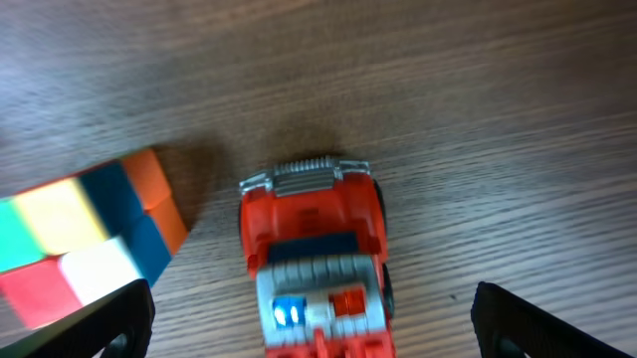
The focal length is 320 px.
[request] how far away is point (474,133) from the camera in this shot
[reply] 15.7 cm.
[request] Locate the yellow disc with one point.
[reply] I can't spot any yellow disc.
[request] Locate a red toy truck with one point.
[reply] (318,278)
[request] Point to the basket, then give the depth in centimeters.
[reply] I can't tell, because I don't see any basket.
